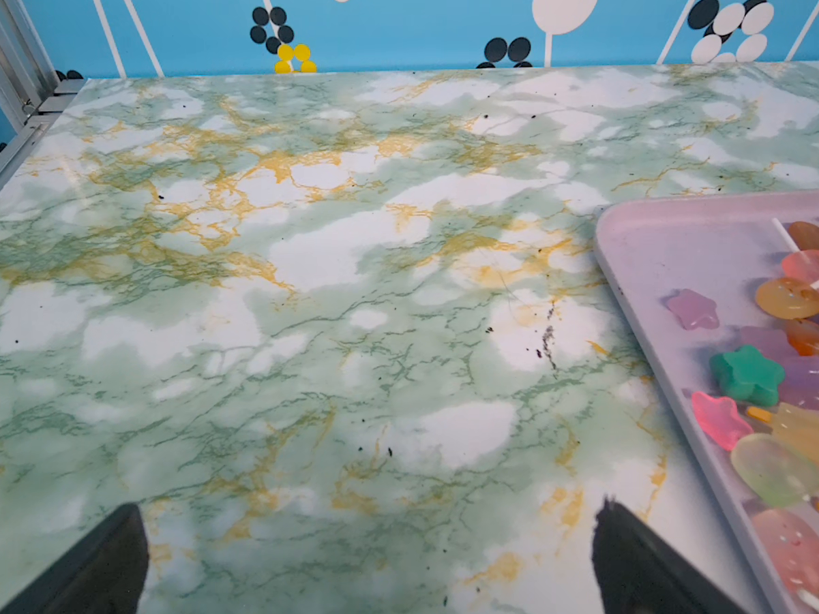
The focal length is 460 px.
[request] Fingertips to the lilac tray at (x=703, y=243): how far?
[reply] 9.8 inches
